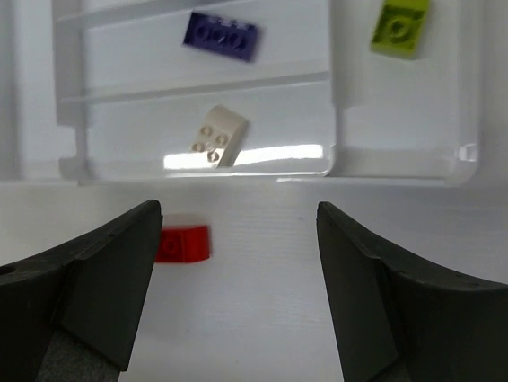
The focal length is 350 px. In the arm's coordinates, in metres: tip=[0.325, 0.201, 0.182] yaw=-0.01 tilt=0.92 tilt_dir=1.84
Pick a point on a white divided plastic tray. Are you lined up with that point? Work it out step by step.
White divided plastic tray: pixel (94, 93)
Spot straight below the gripper: (311, 186)
Error right in the picture ~ -0.224 m
Error up in the picture ~ 0.093 m
Picture right, in the arm's axes = (cos(yaw), sin(yaw)) = (cos(-0.01), sin(-0.01)) = (1.000, -0.010)
Picture up, in the arm's axes = (-sin(yaw), cos(yaw)) = (0.010, 1.000)
Move = error right * picture right + error up * picture up = -0.224 * (1.000, -0.010) + 0.093 * (0.010, 1.000) = (-0.223, 0.095) m
New position = tip + move = (0.325, 0.201) + (-0.223, 0.095) = (0.102, 0.296) m
Length of the move = sqrt((-0.223)**2 + 0.095**2) = 0.242 m
Lined up (within 0.02 m)? 0.242 >= 0.02, so no
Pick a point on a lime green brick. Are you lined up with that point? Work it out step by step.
Lime green brick: pixel (406, 9)
Spot straight below the gripper: (311, 186)
Error right in the picture ~ 0.074 m
Error up in the picture ~ 0.131 m
Picture right, in the arm's axes = (cos(yaw), sin(yaw)) = (cos(-0.01), sin(-0.01)) = (1.000, -0.010)
Picture up, in the arm's axes = (-sin(yaw), cos(yaw)) = (0.010, 1.000)
Move = error right * picture right + error up * picture up = 0.074 * (1.000, -0.010) + 0.131 * (0.010, 1.000) = (0.075, 0.130) m
New position = tip + move = (0.325, 0.201) + (0.075, 0.130) = (0.400, 0.331) m
Length of the move = sqrt(0.075**2 + 0.130**2) = 0.150 m
Lined up (within 0.02 m)? 0.150 >= 0.02, so no
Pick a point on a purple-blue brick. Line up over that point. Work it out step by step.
Purple-blue brick: pixel (212, 33)
Spot straight below the gripper: (311, 186)
Error right in the picture ~ -0.083 m
Error up in the picture ~ 0.134 m
Picture right, in the arm's axes = (cos(yaw), sin(yaw)) = (cos(-0.01), sin(-0.01)) = (1.000, -0.010)
Picture up, in the arm's axes = (-sin(yaw), cos(yaw)) = (0.010, 1.000)
Move = error right * picture right + error up * picture up = -0.083 * (1.000, -0.010) + 0.134 * (0.010, 1.000) = (-0.082, 0.135) m
New position = tip + move = (0.325, 0.201) + (-0.082, 0.135) = (0.243, 0.336) m
Length of the move = sqrt((-0.082)**2 + 0.135**2) = 0.158 m
Lined up before the move (within 0.02 m)? 0.158 >= 0.02, so no
